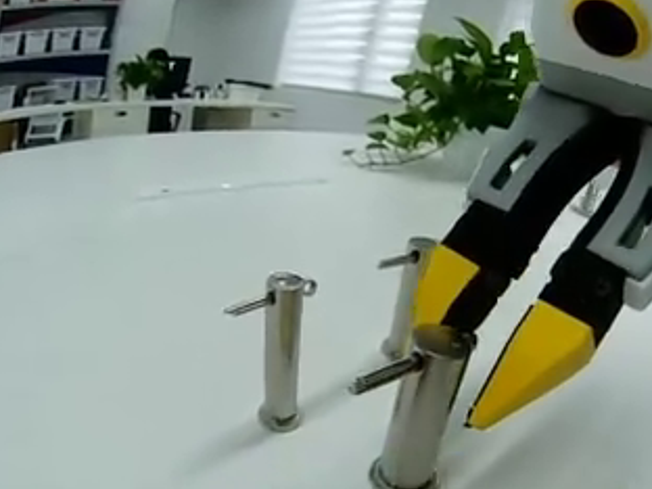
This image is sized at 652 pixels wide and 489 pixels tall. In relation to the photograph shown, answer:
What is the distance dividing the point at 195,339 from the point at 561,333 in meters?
0.181

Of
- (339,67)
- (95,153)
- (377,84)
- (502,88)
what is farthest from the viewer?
(339,67)

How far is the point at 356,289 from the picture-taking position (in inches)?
12.16

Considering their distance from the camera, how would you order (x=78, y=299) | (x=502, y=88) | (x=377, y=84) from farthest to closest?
(x=377, y=84) → (x=502, y=88) → (x=78, y=299)

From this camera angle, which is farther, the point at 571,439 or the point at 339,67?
the point at 339,67

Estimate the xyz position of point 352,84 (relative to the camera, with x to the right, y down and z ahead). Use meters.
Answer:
(0.162, -1.341, 3.550)

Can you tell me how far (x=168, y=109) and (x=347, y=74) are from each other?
1530 mm

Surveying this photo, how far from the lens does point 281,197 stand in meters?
0.533

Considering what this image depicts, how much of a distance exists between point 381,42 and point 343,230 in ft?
10.862

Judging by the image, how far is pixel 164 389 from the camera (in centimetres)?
18.6

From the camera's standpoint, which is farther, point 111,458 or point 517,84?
point 517,84

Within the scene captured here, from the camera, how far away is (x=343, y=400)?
19.3 cm

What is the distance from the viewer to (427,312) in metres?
0.149

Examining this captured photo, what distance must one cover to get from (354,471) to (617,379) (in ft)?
0.627

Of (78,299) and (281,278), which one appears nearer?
(281,278)

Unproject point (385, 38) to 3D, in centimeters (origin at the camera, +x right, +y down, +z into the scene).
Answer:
(38.5, -166.0, 326.6)

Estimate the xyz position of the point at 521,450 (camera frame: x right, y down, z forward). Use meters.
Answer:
(0.085, 0.091, 0.166)

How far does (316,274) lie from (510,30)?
2.826 metres

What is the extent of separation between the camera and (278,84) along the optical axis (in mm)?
4270

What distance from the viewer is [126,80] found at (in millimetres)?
2934

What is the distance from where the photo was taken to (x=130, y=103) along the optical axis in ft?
8.636

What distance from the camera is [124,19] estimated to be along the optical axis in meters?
4.322

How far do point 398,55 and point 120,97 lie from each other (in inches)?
85.81
